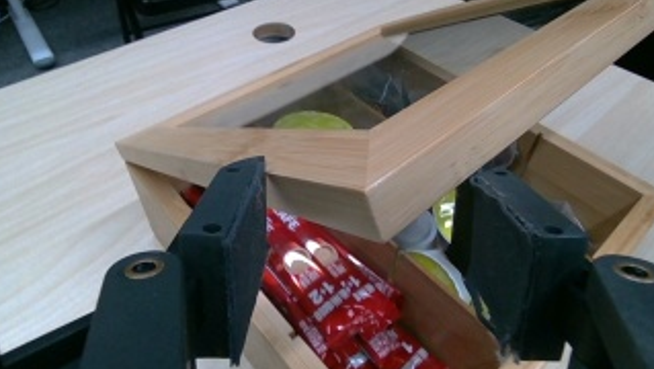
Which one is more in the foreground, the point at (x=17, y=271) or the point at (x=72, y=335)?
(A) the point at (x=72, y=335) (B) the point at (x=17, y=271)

(A)

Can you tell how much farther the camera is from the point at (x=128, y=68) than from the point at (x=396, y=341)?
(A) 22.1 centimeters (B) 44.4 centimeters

(A)

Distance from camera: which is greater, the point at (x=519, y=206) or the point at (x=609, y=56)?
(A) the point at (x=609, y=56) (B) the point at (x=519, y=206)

(A)

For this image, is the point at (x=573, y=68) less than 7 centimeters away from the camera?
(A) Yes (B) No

(B)

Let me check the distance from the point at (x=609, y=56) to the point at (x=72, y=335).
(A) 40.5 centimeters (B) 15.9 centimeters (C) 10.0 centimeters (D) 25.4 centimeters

(B)

